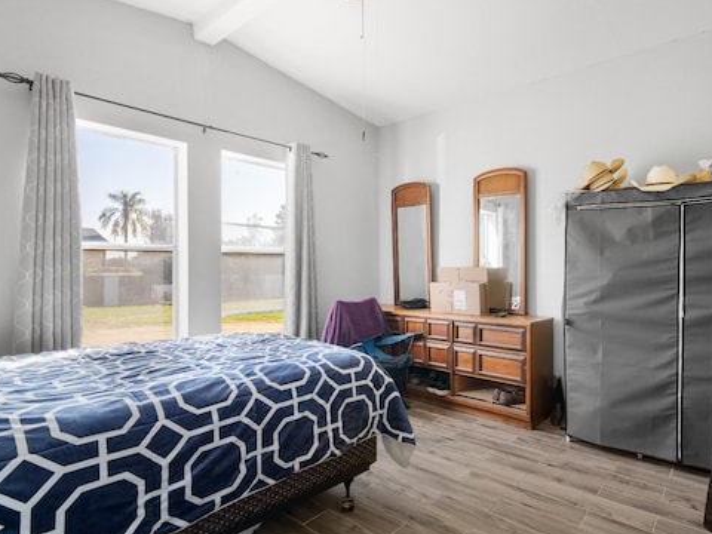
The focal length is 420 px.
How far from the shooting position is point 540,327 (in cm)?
316

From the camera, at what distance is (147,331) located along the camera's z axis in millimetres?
3393

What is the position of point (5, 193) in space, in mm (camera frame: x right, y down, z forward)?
(-2052, -435, 2700)

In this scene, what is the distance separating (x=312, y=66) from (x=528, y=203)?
225 cm

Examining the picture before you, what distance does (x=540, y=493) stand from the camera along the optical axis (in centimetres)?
221

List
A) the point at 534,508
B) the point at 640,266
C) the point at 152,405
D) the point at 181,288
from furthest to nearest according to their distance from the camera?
1. the point at 181,288
2. the point at 640,266
3. the point at 534,508
4. the point at 152,405

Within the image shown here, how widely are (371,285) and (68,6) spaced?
3.30 m

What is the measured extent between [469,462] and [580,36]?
117 inches

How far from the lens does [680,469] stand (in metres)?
2.41

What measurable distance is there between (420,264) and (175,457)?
313 centimetres

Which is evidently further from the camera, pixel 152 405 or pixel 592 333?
pixel 592 333

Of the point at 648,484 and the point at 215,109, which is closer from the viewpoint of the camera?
the point at 648,484

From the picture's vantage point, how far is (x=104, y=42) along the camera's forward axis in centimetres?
302

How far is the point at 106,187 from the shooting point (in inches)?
126

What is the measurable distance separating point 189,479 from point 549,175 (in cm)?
321

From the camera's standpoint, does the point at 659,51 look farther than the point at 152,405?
Yes

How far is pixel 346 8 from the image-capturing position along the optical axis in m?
2.95

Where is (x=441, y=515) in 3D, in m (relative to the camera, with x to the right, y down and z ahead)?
(0.43, 1.24, 2.07)

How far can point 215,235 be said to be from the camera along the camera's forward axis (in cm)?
356

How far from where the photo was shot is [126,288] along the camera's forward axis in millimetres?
3287

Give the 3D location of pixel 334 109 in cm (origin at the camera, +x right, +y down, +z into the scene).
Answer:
(-20, -163, 436)

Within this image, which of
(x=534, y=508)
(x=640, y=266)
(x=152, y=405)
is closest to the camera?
(x=152, y=405)

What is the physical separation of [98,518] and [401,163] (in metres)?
3.86
